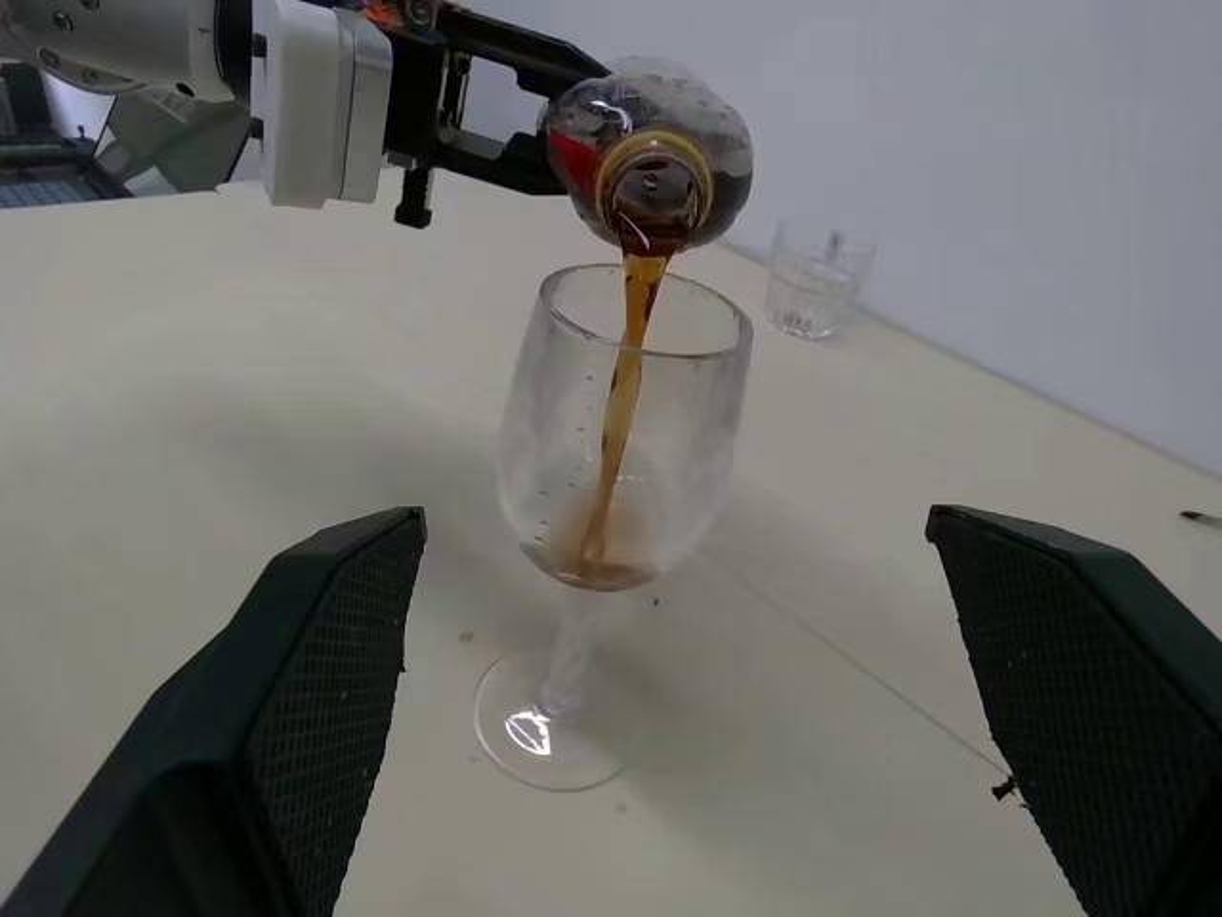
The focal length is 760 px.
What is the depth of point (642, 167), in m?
0.195
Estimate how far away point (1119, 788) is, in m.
0.067
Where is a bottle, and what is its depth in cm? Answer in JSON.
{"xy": [646, 151], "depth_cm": 19.4}
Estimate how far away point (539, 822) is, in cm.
26.2
